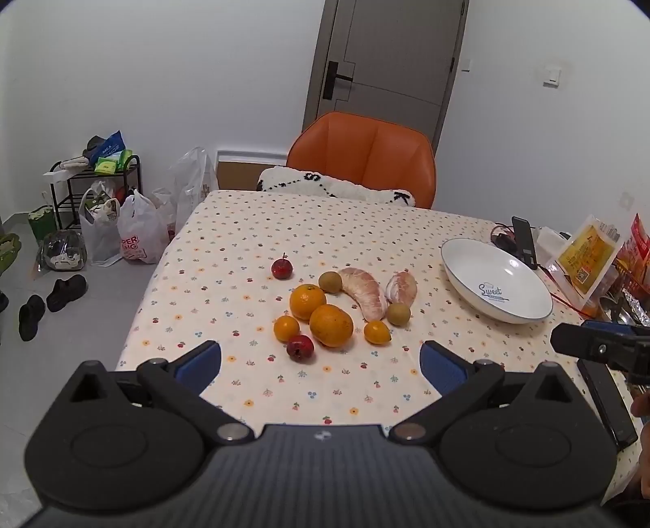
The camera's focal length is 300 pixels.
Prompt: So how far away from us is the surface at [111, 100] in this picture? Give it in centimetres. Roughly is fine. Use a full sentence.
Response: The distance from the camera to the surface at [111, 100] is 128 centimetres.

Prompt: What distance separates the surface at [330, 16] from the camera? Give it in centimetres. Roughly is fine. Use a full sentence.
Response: The distance between the lens and the surface at [330, 16] is 124 centimetres.

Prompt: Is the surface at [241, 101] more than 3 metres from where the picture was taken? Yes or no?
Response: no

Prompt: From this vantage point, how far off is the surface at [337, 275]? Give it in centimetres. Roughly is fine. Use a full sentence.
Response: The surface at [337, 275] sits 37 centimetres from the camera.

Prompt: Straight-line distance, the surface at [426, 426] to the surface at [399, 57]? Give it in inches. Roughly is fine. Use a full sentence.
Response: The distance from the surface at [426, 426] to the surface at [399, 57] is 76 inches.

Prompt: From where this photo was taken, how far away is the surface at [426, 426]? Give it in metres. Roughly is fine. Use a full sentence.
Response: The camera sees the surface at [426, 426] at a depth of 0.06 metres.

